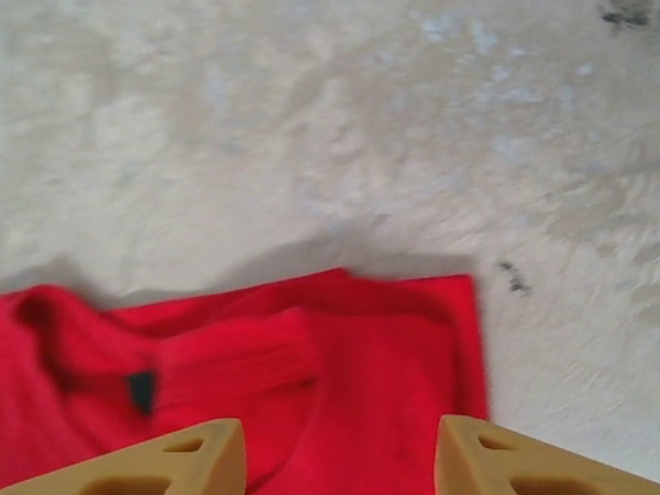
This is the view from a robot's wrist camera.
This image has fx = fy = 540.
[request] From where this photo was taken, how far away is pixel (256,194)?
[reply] approx. 7.4 inches
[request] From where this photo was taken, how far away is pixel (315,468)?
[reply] approx. 5.9 inches
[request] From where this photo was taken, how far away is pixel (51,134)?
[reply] approx. 9.4 inches
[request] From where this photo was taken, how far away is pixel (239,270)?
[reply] approx. 7.7 inches
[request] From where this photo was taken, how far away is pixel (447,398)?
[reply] approx. 5.8 inches
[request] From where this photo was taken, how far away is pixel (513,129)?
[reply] approx. 5.7 inches
